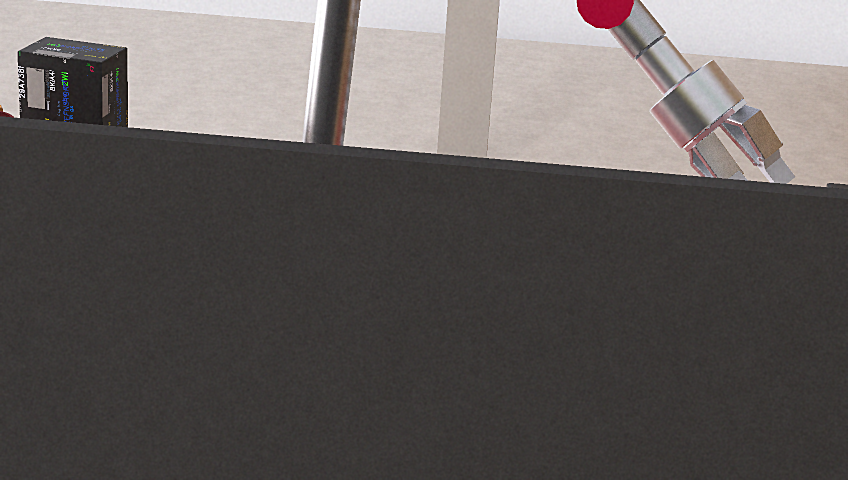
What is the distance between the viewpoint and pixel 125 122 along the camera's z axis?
1.728 metres

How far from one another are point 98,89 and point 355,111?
3495 millimetres

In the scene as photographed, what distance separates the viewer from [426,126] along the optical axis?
5.037m

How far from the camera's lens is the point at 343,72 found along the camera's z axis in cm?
159.2

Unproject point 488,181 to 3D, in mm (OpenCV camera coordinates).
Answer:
(43, -39, 1029)

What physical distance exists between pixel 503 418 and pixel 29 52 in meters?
0.811

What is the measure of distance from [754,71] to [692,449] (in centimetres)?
500.9

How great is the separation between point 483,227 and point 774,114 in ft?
14.919

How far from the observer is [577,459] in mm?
1103

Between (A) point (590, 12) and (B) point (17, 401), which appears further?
(A) point (590, 12)

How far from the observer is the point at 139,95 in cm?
515.0

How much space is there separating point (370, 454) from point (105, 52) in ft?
2.410

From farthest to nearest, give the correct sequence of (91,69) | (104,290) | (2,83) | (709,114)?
(2,83)
(91,69)
(709,114)
(104,290)

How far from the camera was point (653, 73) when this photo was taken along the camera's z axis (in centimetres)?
157.7

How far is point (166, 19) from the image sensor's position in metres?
6.083

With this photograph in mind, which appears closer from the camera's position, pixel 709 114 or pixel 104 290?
pixel 104 290

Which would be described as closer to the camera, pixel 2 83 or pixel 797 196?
pixel 797 196

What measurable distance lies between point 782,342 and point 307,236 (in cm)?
33.3

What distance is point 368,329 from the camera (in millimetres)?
1078

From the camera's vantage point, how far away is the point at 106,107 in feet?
5.483

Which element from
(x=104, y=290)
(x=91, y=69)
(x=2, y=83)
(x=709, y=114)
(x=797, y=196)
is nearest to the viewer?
(x=797, y=196)

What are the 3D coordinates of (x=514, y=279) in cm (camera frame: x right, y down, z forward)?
(6.2, 2.7, 105.5)

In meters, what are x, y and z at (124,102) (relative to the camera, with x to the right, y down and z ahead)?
(-0.333, -0.153, 1.717)
